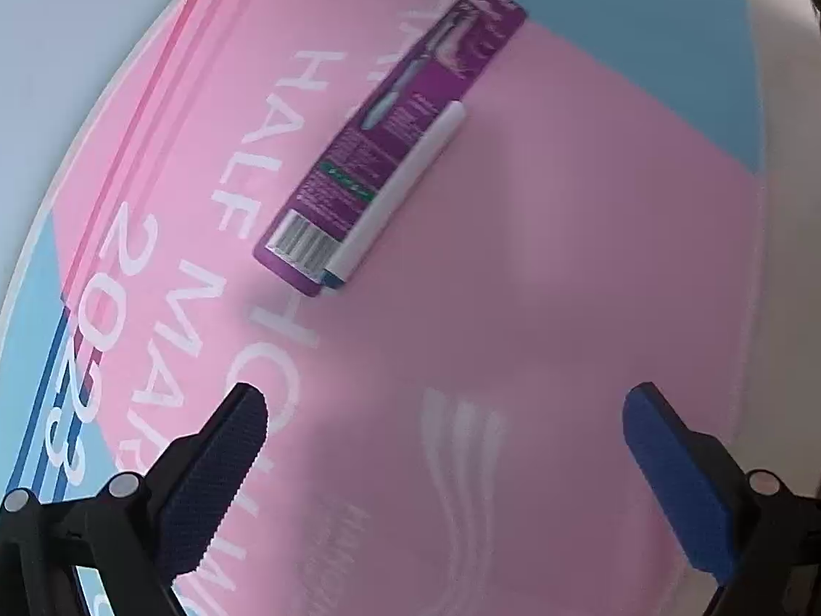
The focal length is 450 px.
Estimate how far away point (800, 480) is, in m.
0.144
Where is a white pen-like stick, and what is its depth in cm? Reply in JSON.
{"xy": [368, 226], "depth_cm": 22.2}
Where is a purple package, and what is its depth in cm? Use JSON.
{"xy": [452, 52], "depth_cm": 23.4}
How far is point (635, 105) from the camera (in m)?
0.221
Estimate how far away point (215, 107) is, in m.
0.290
